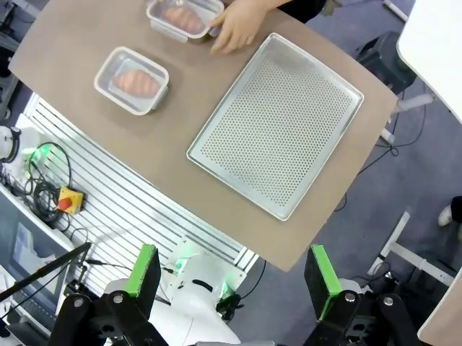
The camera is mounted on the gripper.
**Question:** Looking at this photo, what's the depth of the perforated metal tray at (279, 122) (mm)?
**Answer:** 645 mm

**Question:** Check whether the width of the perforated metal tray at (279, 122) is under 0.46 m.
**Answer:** yes

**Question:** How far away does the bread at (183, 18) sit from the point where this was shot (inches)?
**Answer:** 23.1 in

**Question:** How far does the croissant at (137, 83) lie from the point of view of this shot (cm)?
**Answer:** 61.0 cm

